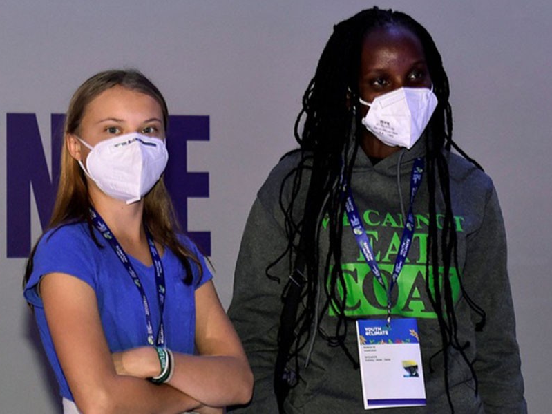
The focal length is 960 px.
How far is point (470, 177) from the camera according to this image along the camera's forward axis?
2.47 meters

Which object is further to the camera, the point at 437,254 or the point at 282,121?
the point at 282,121

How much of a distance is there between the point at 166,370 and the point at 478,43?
2.79 m

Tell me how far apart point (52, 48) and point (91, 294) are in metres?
2.20

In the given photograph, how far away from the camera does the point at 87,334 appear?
200 centimetres

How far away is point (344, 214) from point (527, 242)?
224 cm

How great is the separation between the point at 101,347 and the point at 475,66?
2.84 m

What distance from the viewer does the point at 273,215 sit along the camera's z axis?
2.43 meters

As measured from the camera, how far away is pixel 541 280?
14.4 ft

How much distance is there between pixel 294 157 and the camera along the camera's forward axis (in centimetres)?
252

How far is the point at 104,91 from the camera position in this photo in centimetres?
228

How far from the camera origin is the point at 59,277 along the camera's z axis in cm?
204

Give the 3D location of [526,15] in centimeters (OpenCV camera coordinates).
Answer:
(115, -88, 440)

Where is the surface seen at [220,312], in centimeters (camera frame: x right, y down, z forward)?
(-13, 26, 234)

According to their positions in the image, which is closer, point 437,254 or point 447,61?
point 437,254

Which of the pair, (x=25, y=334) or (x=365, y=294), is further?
(x=25, y=334)

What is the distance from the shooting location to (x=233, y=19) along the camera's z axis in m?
4.17

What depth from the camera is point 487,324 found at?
8.02 ft

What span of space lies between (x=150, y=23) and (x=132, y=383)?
2368 mm

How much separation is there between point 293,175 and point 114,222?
489 millimetres

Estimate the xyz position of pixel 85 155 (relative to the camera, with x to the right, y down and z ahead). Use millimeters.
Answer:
(-451, -121, 2266)
